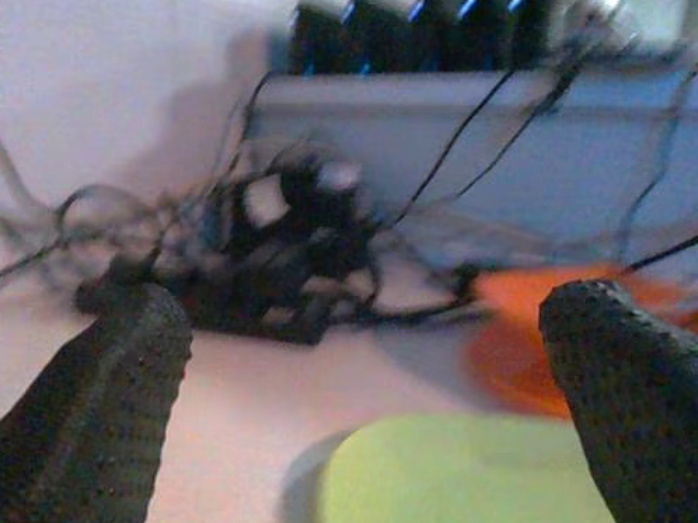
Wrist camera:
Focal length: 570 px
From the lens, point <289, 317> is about nineteen inches away.
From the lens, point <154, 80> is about twenty-six inches away.
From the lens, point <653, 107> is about twenty-one inches away.
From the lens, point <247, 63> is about thirty-one inches away.
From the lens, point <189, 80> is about twenty-eight inches away.
